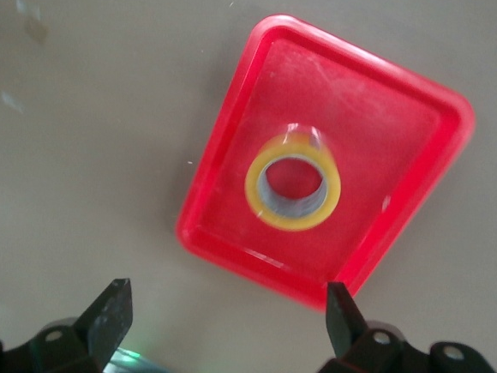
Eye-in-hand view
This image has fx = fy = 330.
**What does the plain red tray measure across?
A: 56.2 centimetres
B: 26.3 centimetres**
B

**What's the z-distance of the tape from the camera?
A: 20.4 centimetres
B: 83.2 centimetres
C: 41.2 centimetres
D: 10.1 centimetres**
C

